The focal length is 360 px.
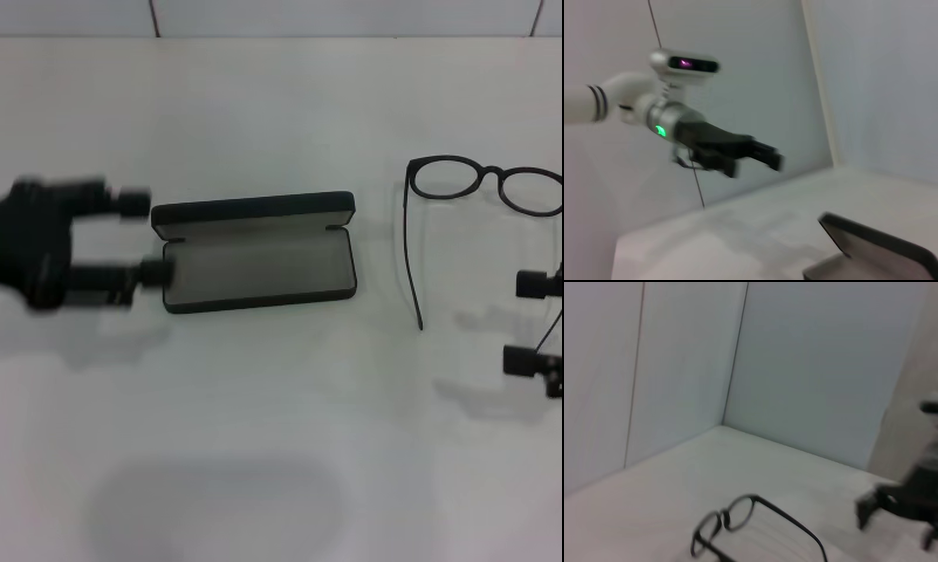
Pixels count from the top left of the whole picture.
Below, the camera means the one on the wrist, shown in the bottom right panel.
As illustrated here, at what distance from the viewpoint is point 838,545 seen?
0.54 meters

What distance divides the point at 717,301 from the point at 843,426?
413 mm

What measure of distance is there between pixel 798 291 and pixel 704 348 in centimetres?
27.1

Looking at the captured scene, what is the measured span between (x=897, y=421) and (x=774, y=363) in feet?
1.43

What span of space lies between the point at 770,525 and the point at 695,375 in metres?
0.35

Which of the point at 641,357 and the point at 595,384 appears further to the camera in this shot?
the point at 641,357

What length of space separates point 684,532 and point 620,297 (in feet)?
1.08

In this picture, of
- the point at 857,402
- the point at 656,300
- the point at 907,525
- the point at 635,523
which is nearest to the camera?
the point at 635,523

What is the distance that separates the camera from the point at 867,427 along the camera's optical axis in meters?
0.85

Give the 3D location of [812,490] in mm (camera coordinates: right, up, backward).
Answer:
(127, -131, -702)

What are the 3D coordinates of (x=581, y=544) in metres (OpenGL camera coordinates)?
(-0.195, -0.143, -0.422)

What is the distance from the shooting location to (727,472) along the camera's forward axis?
0.69 metres

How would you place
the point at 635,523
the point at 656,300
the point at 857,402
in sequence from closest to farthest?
1. the point at 635,523
2. the point at 656,300
3. the point at 857,402

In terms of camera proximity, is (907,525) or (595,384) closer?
(595,384)

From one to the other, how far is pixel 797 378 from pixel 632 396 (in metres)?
0.44

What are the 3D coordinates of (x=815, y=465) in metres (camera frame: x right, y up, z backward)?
(0.159, -0.097, -0.827)

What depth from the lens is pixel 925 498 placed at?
1.406 ft

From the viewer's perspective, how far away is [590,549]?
42.0 cm

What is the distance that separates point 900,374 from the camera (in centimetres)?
80.8

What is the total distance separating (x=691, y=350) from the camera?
69.6cm

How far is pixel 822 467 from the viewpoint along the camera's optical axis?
0.82 metres

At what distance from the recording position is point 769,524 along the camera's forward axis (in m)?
0.55

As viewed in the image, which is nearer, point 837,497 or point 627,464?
point 627,464
